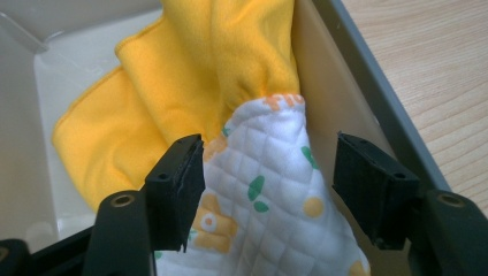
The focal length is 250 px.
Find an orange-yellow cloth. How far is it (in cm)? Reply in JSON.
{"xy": [207, 60], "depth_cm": 11.0}
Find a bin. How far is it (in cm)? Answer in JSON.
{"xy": [61, 35], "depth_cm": 19.8}
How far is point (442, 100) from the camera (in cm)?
19.2
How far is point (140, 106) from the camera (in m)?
0.14
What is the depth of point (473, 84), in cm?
19.6
